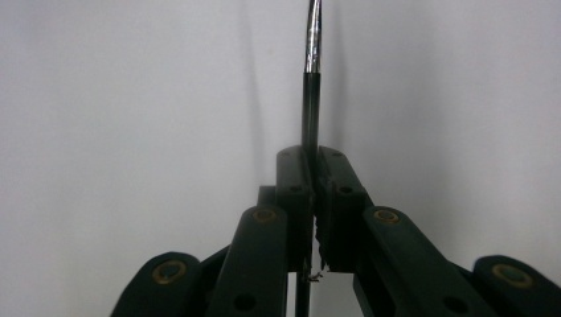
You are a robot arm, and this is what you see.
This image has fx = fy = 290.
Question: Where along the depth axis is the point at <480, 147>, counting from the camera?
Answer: 15.3 centimetres

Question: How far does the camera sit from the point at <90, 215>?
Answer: 14.7 centimetres

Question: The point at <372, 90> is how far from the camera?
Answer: 15.1 centimetres

